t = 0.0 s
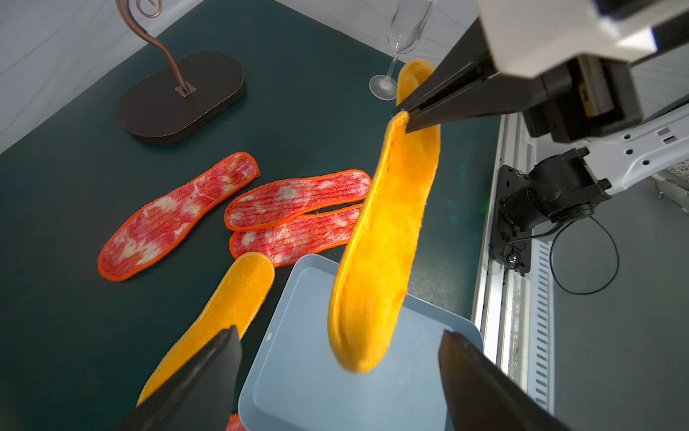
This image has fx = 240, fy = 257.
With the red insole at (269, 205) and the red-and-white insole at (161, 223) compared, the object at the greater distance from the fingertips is the red-and-white insole.
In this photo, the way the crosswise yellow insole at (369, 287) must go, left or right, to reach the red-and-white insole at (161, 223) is left.
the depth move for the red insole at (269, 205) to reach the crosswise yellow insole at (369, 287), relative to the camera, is closer
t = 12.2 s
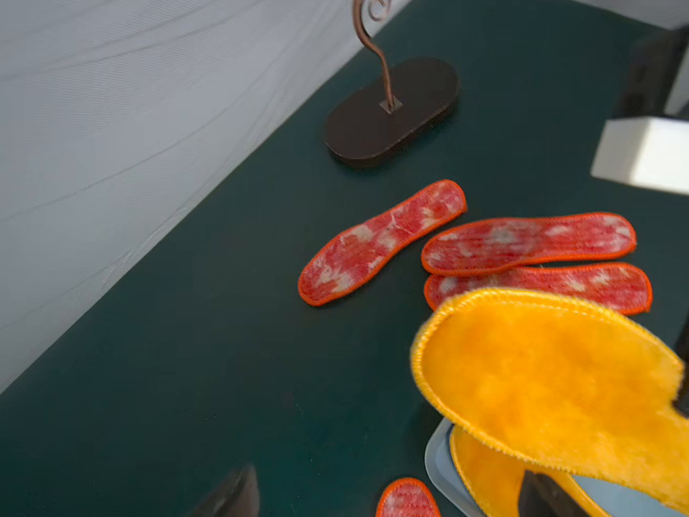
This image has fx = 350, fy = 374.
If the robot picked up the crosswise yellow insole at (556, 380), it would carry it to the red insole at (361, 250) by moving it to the left in the frame.
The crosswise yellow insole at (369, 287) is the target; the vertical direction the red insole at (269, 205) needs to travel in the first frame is down.
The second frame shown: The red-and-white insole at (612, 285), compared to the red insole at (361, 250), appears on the right side in the image.
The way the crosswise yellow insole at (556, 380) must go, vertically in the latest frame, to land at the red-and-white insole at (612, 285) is up.
